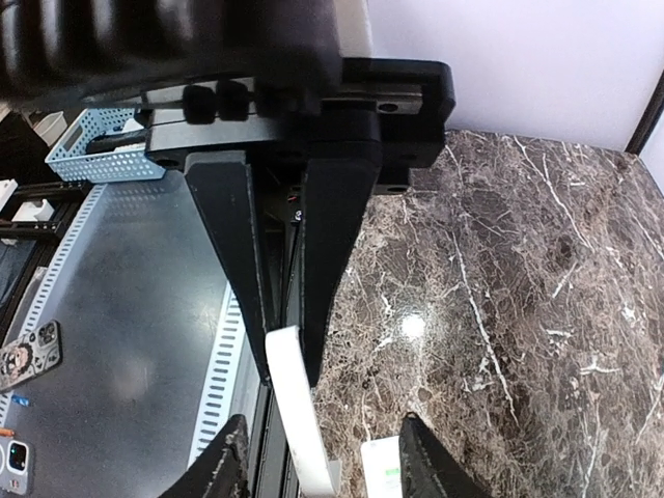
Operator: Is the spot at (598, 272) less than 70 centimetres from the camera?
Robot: yes
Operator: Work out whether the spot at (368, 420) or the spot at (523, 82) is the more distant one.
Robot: the spot at (523, 82)
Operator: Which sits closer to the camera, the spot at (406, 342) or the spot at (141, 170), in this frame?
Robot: the spot at (406, 342)
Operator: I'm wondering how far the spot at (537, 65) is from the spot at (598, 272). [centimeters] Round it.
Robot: ~41 centimetres
